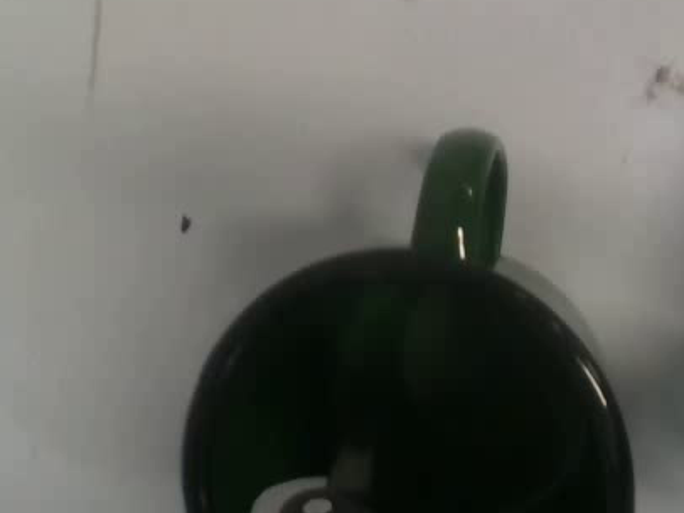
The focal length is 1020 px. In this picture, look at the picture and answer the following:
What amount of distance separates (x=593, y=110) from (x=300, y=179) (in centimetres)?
8.0

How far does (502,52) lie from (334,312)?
9.2 centimetres

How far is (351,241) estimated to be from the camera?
0.28m

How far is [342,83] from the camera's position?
0.27m

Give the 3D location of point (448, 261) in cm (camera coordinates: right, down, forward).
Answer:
(2.1, 0.1, 19.8)

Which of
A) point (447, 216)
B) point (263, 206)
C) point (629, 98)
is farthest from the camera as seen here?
point (263, 206)

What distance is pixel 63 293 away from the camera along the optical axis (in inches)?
11.78

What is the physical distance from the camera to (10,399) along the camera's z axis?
1.007 feet

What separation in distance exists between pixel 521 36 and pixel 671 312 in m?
0.08

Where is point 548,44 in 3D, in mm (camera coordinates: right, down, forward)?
(53, -54, 257)

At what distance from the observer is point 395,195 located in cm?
27.1

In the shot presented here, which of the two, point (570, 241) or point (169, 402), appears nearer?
point (570, 241)

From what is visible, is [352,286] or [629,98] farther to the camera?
[629,98]

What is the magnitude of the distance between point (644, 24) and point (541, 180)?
47 millimetres

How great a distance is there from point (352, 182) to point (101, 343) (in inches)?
3.44

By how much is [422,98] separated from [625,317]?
7.8cm

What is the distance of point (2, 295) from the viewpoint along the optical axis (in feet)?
1.00

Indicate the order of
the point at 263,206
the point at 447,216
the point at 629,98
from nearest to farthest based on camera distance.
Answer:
the point at 447,216 < the point at 629,98 < the point at 263,206

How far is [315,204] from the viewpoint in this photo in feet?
0.91

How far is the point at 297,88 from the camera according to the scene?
0.28 meters

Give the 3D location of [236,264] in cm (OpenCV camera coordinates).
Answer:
(-2.9, 0.2, 28.5)

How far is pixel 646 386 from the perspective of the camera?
260 mm

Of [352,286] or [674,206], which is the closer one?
[352,286]
